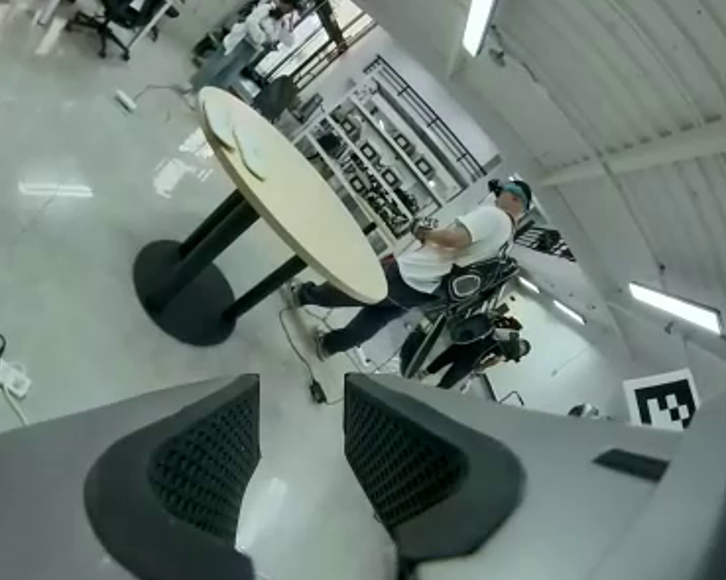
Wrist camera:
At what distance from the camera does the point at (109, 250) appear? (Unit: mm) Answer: 936 mm
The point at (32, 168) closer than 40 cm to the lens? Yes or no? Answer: no
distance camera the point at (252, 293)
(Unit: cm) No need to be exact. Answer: 131 cm
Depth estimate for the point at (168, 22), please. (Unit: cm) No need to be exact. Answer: 275 cm
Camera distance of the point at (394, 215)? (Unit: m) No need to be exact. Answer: 3.99 m
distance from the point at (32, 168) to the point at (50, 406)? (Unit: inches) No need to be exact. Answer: 38 in
